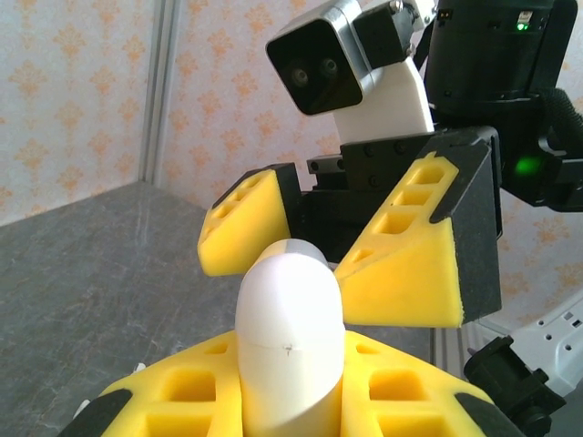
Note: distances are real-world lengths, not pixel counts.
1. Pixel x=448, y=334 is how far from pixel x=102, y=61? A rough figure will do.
32 in
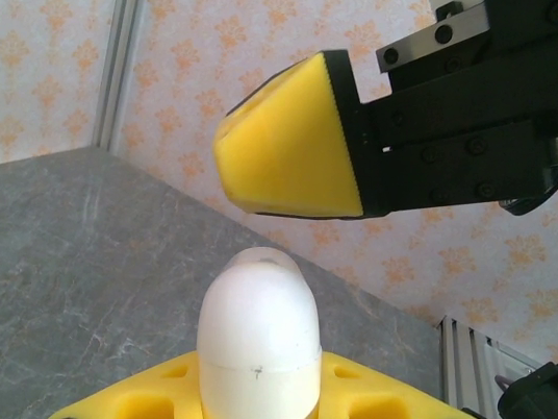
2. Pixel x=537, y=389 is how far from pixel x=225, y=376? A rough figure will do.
16 in
